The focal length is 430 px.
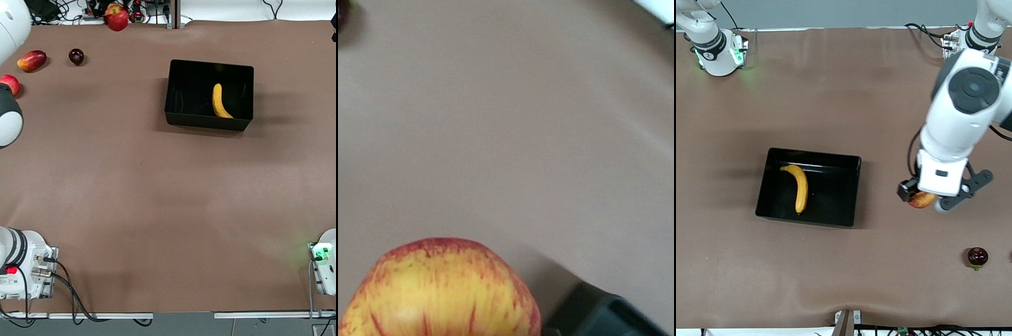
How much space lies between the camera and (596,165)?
0.51 metres

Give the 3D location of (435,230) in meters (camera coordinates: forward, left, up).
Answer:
(0.485, 0.082, -0.073)

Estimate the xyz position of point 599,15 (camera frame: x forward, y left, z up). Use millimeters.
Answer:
(513, -106, 175)

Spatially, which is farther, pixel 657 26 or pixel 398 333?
pixel 657 26

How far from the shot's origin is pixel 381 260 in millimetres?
141

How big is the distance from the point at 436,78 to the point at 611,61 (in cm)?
20.3

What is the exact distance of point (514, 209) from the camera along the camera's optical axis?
49.7 centimetres

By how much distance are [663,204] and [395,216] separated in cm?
31.5

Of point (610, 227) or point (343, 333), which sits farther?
point (610, 227)

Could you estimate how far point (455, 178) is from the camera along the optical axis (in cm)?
48.8

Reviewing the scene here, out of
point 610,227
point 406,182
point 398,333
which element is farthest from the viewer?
point 610,227

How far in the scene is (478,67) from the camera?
494 mm

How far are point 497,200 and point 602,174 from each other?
0.13m

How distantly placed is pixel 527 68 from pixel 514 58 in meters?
0.02

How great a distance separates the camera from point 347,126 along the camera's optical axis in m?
0.47

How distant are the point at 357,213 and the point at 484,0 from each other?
11.09 inches

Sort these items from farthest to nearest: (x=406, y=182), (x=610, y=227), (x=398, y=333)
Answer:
1. (x=610, y=227)
2. (x=406, y=182)
3. (x=398, y=333)

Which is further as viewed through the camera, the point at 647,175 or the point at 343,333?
the point at 647,175

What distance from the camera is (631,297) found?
1.691 feet

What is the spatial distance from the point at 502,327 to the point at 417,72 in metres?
0.40

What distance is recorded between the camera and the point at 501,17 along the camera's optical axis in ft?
1.63

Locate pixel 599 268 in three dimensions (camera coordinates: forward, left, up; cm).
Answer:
(51.0, -11.0, -11.9)

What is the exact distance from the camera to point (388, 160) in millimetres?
478
